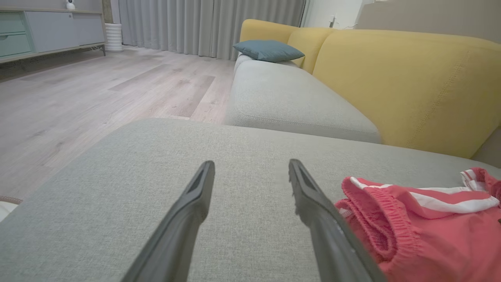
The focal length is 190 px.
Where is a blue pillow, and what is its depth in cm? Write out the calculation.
Position in the image: (272, 51)
Endpoints: (239, 51), (300, 51)
Apparent span = 300 − 239 = 61 px
Physical span ≈ 53.4 cm
Depth = focal length × physical span ÷ apparent span = 190 × 53.4 ÷ 61 = 166.3 cm
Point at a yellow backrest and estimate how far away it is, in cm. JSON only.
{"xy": [416, 78], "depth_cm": 60.6}
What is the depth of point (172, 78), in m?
1.955
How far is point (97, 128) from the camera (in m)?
1.003
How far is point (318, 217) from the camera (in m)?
0.073
